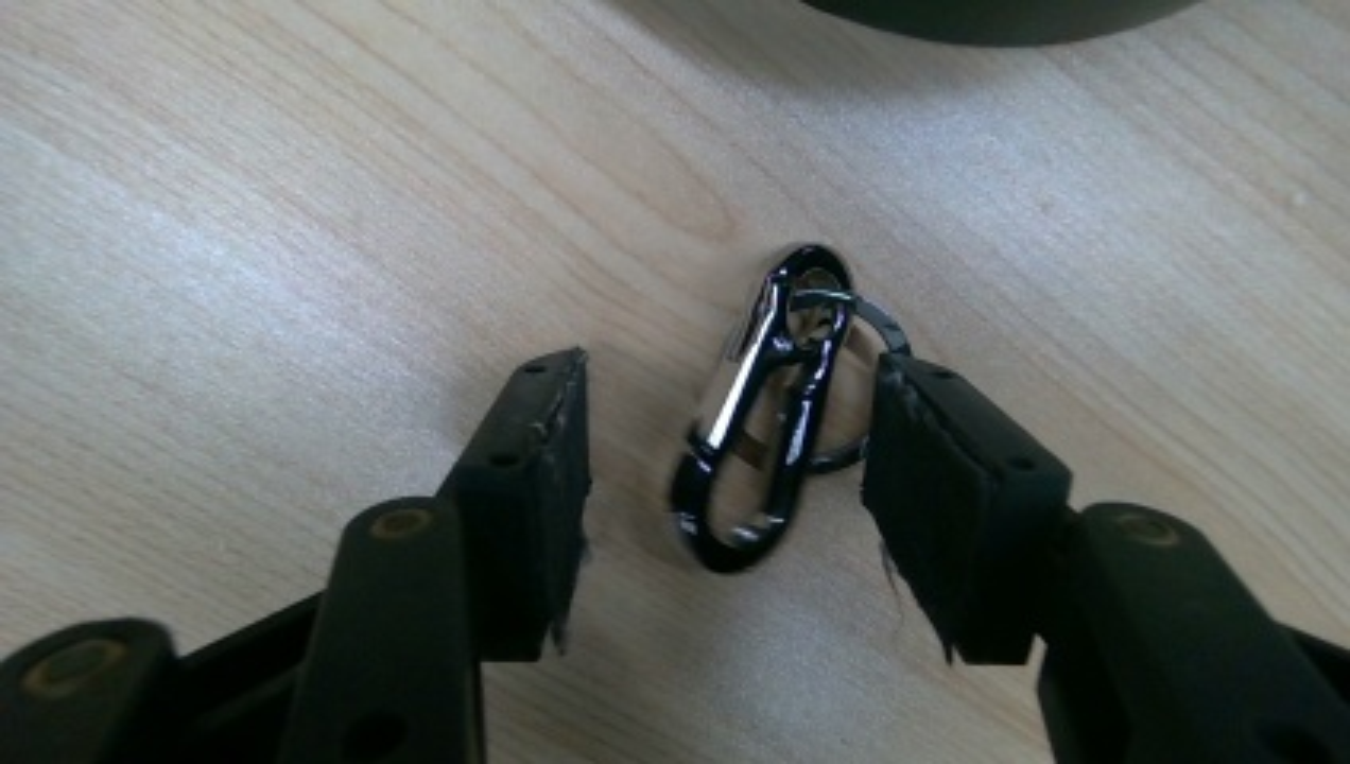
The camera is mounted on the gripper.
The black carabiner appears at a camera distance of 10 cm.
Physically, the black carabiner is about 5 cm in length.
